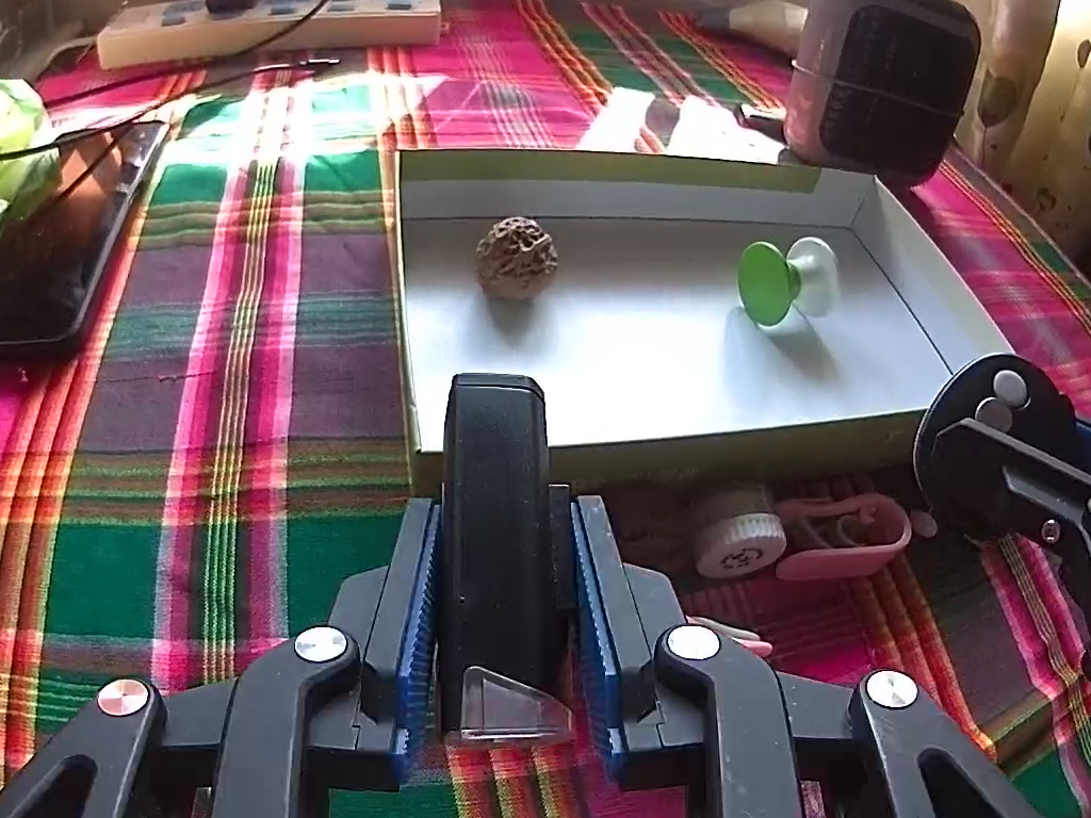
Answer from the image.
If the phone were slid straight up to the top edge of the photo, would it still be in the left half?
yes
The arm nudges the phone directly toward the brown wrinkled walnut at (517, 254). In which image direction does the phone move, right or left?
right
